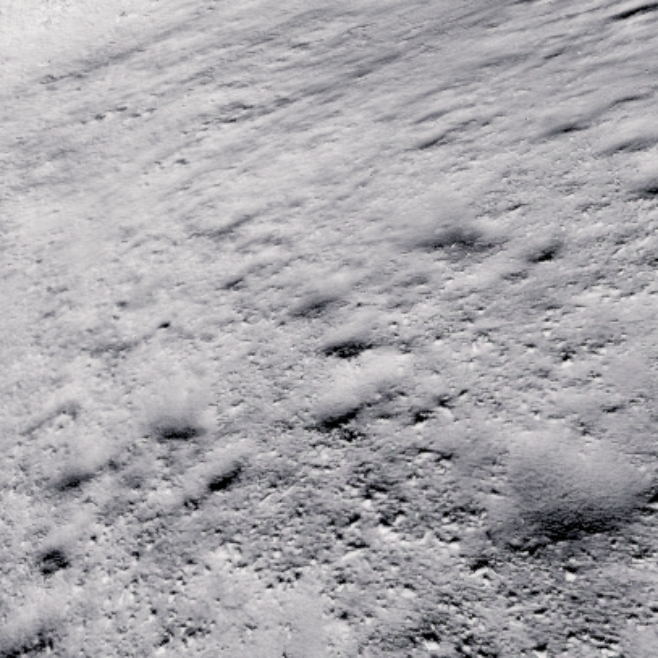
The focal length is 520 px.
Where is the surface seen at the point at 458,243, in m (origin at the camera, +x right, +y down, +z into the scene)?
(1.58, -1.09, 6.69)

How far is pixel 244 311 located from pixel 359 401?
10.0ft

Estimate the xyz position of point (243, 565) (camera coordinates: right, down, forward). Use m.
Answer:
(-0.77, 2.06, 4.52)

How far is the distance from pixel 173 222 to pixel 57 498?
7177 mm

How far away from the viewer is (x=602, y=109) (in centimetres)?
749

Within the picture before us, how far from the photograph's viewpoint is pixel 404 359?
560 cm

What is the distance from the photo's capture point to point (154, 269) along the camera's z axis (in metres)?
10.6

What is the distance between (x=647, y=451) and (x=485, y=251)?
119 inches

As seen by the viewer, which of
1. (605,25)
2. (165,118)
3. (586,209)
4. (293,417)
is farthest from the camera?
(165,118)

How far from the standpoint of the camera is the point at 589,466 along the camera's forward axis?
13.1 ft

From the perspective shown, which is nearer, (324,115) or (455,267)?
(455,267)

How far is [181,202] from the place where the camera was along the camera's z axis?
12.6 meters

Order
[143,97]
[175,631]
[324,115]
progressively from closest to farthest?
[175,631]
[324,115]
[143,97]

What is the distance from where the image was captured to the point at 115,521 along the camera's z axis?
5.74 meters

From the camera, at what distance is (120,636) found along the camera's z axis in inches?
179

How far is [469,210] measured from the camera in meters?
7.11

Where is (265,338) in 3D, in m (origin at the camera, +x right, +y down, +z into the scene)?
(-0.90, 0.12, 7.04)

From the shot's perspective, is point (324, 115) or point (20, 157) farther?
point (20, 157)

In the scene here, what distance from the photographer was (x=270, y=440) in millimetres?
5552

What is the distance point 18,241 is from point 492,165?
50.2ft

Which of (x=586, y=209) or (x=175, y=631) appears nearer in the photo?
(x=175, y=631)

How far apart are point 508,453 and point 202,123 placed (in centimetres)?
1570

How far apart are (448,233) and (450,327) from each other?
5.89 feet
